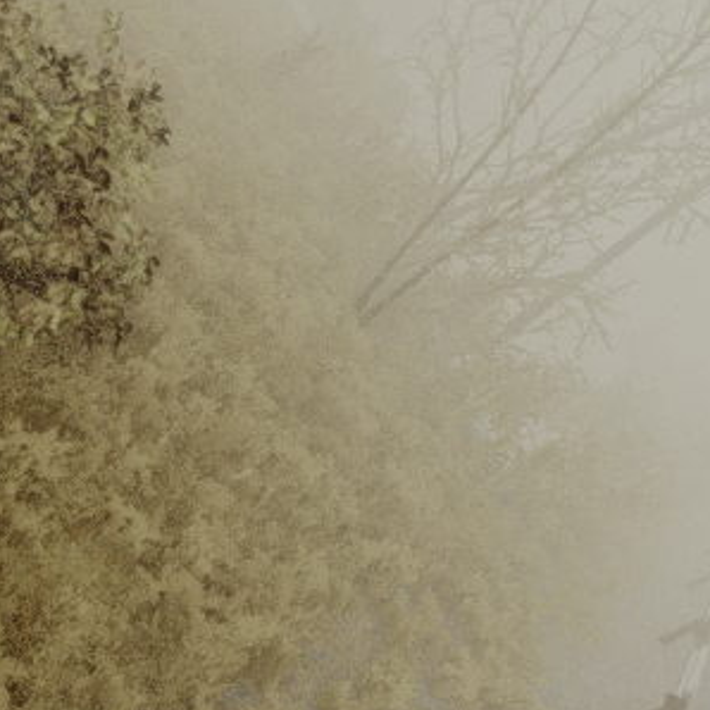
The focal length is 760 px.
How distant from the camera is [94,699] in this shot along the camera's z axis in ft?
18.0

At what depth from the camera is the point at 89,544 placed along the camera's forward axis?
245 inches

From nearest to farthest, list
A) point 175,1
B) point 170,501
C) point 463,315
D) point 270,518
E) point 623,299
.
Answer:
point 170,501 < point 270,518 < point 175,1 < point 463,315 < point 623,299

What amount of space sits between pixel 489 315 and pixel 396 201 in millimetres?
2968

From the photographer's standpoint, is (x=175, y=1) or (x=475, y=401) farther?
(x=175, y=1)

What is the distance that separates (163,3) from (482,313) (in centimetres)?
863

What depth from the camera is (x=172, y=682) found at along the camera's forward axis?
5757 millimetres

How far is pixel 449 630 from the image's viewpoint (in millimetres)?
9610

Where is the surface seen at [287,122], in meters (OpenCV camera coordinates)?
(-1.40, -4.80, 15.02)

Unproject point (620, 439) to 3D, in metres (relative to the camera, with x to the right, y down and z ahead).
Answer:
(6.57, 1.94, 19.57)

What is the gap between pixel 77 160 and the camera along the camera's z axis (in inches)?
219

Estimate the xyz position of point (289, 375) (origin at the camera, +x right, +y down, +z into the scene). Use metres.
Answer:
(-0.82, 0.18, 9.48)

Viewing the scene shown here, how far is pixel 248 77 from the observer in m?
14.2

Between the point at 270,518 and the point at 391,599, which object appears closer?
the point at 270,518

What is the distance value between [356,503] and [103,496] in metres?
3.66

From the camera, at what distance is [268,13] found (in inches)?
748

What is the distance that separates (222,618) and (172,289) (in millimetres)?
3899

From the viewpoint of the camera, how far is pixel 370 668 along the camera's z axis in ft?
26.2

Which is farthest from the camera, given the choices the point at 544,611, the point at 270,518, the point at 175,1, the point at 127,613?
the point at 175,1

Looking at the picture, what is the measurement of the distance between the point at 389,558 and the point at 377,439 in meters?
2.29

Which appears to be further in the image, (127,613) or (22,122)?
(127,613)

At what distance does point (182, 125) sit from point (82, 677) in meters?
8.27

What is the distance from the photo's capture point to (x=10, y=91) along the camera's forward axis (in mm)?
5888
